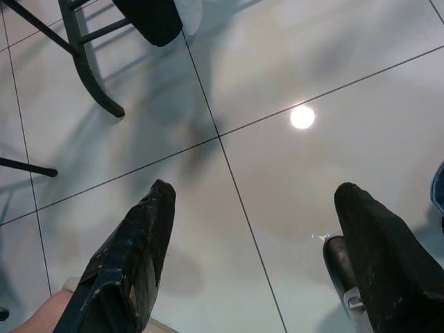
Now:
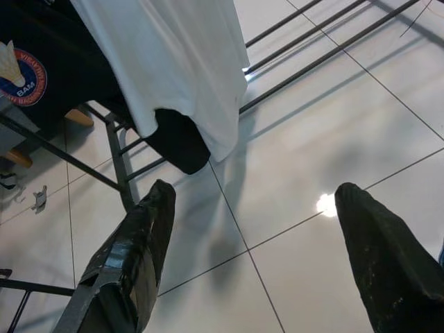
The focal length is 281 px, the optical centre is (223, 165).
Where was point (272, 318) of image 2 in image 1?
[236, 203]
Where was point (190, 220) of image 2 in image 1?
[157, 101]
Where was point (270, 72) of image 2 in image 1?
out of view
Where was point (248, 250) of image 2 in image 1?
[218, 136]
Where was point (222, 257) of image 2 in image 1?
[190, 141]
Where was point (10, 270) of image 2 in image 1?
out of view
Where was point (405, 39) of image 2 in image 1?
out of view
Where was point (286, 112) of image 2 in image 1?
out of view
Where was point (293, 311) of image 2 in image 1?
[257, 197]
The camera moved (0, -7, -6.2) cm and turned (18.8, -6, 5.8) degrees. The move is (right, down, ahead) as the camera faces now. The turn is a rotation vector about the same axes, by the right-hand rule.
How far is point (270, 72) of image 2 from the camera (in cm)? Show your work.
Same point in image 1: out of view, so can't triangulate
Depth by eye ≈ 93.9 cm
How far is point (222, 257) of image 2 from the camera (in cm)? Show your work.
Same point in image 1: (190, 141)
Lens distortion: small
With the camera's turn undone = (190, 141) rotated by (-18.8, 6, -5.8) degrees = (222, 236)
Parallax in y = 236 - 257 = -21 px
Pixels from centre = 236 - 165 = 71 px
Depth = (focal length × move down - pixels from centre × move ahead) / parallax = (281 × (-7) - 71 × (-6.2)) / (-21) = (-1967 - (-440.2)) / (-21) = -1526.8 / (-21) = 72.7 cm
